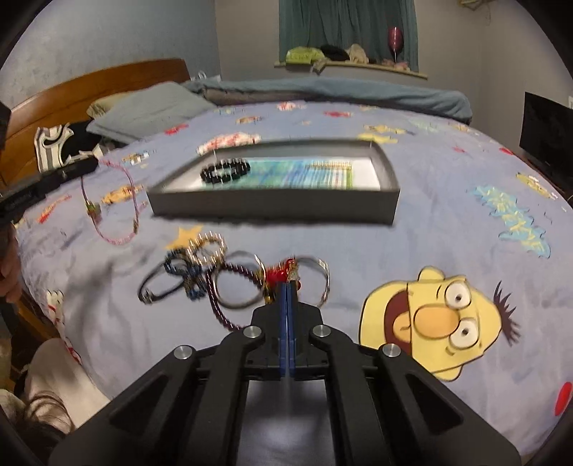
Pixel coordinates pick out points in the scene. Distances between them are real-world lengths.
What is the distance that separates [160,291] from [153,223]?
0.112m

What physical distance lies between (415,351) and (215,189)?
8.66 inches

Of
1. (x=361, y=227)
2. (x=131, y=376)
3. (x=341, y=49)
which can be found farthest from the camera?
(x=341, y=49)

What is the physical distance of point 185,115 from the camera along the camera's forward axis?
905 mm

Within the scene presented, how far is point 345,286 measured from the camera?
15.1cm

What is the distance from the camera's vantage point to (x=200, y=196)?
0.221m

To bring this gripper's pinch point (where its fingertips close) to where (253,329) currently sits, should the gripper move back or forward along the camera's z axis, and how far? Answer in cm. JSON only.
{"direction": "back", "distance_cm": 5.2}

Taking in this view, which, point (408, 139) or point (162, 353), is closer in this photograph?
point (162, 353)

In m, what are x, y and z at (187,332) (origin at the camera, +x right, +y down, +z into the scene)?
(-0.072, 0.074, 0.145)

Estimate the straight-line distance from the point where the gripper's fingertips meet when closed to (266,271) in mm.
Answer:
45

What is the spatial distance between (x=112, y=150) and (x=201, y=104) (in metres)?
0.615

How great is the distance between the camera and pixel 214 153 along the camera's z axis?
0.388 metres

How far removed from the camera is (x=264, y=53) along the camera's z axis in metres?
1.770

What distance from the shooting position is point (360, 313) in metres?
0.135

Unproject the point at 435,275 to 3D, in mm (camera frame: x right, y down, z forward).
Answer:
(119, 31, 141)

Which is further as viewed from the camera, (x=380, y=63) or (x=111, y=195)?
(x=380, y=63)

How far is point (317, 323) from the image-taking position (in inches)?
3.35

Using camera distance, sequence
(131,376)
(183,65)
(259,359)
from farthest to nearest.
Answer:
(183,65) → (131,376) → (259,359)

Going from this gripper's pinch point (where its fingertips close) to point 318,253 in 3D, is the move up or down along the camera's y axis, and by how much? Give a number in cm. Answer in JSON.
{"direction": "up", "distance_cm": 2.2}

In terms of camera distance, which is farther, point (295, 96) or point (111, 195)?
point (295, 96)

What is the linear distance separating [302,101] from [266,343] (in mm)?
1270

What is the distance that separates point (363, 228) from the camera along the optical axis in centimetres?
18.7

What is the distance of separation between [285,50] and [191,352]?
258.7cm

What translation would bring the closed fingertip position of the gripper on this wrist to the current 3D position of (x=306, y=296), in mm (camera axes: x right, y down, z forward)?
(16, 7, 23)

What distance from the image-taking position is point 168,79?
1.230m

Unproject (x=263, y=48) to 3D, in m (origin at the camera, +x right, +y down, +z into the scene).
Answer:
(-0.213, -2.002, 1.733)

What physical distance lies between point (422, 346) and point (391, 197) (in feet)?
0.401
